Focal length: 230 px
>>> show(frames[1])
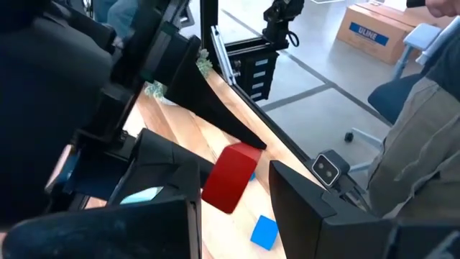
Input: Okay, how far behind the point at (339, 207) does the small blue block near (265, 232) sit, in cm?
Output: 25.2 centimetres
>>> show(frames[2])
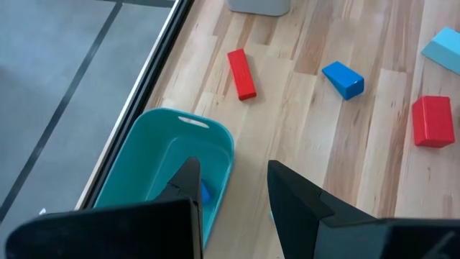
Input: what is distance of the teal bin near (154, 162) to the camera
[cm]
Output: 36.7 centimetres
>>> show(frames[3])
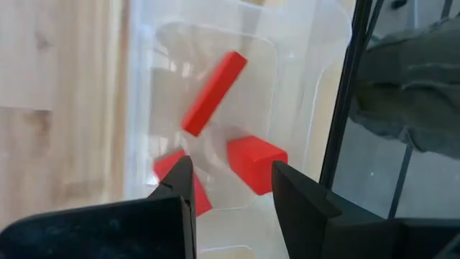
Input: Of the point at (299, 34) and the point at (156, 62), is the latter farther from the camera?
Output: no
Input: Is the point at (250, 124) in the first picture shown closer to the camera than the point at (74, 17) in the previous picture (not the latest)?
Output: yes
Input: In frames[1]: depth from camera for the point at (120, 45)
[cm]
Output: 11.4 centimetres
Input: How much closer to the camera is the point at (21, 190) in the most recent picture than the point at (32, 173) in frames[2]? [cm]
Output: 132.8 centimetres
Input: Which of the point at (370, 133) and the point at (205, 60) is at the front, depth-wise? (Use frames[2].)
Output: the point at (370, 133)
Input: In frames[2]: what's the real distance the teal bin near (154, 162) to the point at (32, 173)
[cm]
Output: 166.1 centimetres
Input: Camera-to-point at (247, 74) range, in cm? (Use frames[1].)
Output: 75.6 centimetres
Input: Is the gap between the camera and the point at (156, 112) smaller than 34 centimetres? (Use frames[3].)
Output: yes
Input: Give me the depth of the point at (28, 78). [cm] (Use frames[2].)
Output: 180.9 centimetres
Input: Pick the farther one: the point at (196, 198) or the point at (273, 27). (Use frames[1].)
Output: the point at (273, 27)
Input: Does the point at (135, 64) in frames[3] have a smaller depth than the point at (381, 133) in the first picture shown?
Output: yes
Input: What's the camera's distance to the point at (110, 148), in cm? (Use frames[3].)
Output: 20.0 centimetres
